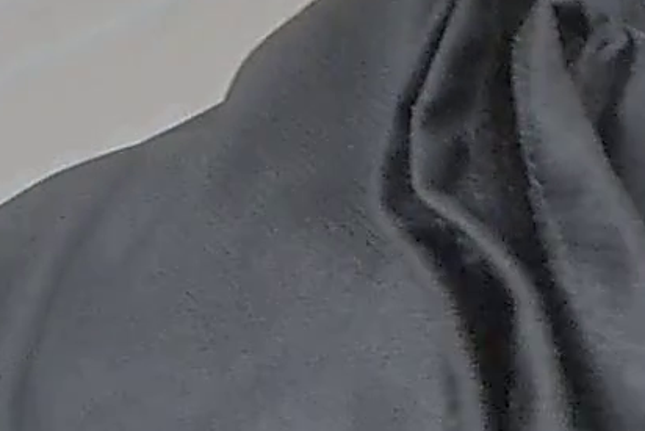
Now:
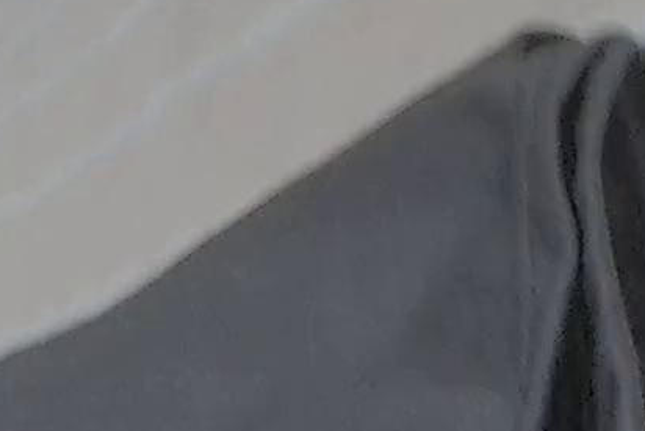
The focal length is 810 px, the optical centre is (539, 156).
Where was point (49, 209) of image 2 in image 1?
[78, 60]
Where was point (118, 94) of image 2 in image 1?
out of view
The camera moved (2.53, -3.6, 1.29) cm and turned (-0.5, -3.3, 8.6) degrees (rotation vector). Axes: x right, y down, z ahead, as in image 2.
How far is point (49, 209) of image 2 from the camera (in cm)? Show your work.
In image 1: (78, 60)
Lens distortion: too large to triangulate
Depth by eye ≈ 29.7 cm
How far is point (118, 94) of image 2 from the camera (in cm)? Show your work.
In image 1: out of view, so can't triangulate
Depth by eye ≈ 30.6 cm
